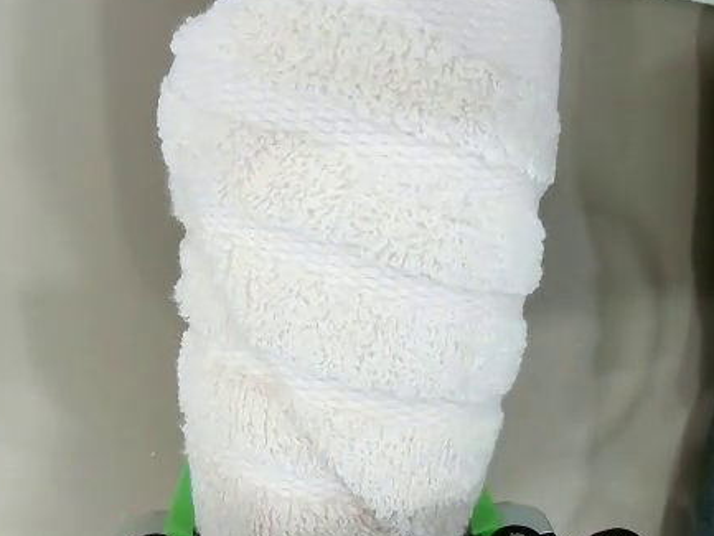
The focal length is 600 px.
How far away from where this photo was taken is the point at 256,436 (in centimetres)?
9.1

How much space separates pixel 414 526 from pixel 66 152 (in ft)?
0.395

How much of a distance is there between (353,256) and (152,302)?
85mm

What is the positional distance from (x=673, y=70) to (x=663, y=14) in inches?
0.70

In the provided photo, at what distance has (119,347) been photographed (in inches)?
5.92

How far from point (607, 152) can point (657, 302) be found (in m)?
0.051

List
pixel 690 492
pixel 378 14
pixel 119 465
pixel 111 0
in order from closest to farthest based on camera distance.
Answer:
pixel 378 14, pixel 111 0, pixel 119 465, pixel 690 492

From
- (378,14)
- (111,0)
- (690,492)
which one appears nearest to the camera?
(378,14)

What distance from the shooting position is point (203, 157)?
86 millimetres

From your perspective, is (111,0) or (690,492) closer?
(111,0)

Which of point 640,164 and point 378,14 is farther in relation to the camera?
point 640,164

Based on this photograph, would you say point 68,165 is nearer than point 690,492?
Yes

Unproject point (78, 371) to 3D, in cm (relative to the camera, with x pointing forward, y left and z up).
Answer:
(14.9, 7.6, -2.8)

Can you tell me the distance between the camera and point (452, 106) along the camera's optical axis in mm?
81

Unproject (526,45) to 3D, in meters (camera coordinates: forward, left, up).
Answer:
(0.086, -0.027, 0.035)

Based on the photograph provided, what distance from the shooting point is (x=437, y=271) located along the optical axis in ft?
0.281

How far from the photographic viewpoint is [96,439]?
154mm

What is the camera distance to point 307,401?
88mm

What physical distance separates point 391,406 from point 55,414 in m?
0.111

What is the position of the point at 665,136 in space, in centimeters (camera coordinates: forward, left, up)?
(16.5, -9.5, 4.2)

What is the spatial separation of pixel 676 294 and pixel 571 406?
51 millimetres

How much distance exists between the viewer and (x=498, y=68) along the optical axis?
0.084 m

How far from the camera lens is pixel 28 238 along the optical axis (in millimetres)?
141
